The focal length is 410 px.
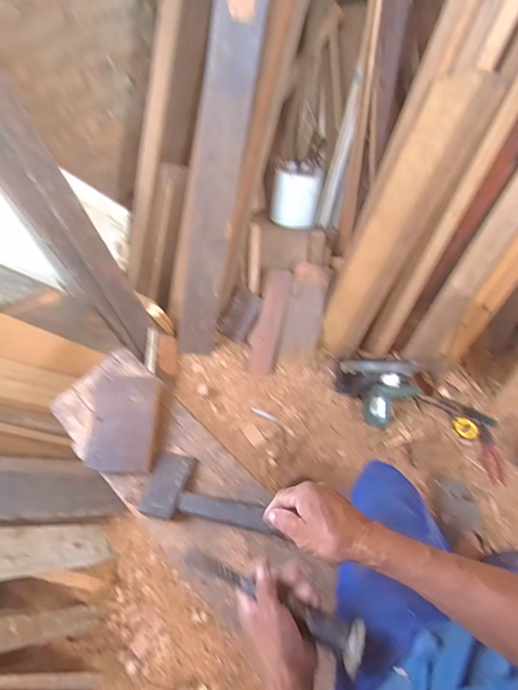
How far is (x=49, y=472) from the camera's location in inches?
41.25

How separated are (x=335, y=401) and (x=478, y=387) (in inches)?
20.26

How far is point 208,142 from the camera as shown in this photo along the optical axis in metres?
1.094

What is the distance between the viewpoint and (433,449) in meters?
1.330

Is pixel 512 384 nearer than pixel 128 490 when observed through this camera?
No

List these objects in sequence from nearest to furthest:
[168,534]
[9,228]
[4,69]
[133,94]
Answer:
[168,534] → [4,69] → [9,228] → [133,94]

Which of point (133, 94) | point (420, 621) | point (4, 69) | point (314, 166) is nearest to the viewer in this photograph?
point (420, 621)

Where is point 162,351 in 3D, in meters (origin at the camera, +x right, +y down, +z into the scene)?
(-0.327, 0.022, 1.395)

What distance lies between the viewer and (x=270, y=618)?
45.9 centimetres

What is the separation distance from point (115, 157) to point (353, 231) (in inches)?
34.63

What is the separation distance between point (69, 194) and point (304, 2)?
2.654ft

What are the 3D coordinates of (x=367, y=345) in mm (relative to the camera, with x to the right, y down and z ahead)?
(396, 1, 1502)

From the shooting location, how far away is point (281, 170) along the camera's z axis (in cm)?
142.4

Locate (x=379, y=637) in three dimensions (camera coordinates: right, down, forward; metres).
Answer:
(0.145, 0.352, 0.496)

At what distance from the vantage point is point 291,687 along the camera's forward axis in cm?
42.3

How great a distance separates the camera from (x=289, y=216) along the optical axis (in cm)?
151.6

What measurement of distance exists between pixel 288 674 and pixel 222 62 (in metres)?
1.191

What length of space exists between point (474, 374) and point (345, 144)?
0.916 m

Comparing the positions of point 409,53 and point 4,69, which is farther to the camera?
point 409,53

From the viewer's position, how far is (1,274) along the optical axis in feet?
3.686

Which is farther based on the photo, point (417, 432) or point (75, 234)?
point (417, 432)

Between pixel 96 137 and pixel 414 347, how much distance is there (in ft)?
4.263

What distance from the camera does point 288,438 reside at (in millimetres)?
1363
